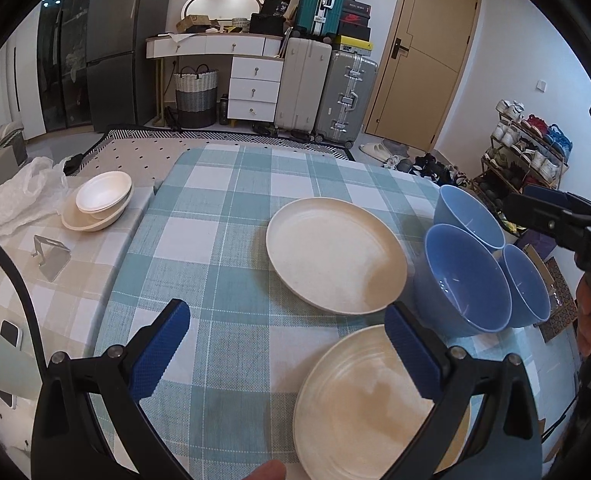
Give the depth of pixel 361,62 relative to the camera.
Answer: 1560 millimetres
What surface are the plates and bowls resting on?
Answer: A table with a checked cloth
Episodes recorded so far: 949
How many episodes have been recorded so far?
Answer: 949 episodes
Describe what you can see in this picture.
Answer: Two open gripper jaws with blue pads reach over a table with a checked cloth, where there are pale plates and blue bowls, with suitcases, a white desk, a door and a shoe rack in the background.
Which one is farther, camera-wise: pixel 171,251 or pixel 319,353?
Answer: pixel 171,251
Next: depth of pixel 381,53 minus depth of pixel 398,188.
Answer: 1292 millimetres
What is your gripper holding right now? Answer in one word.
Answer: Nothing
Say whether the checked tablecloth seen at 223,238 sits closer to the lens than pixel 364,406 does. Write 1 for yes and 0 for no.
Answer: 0
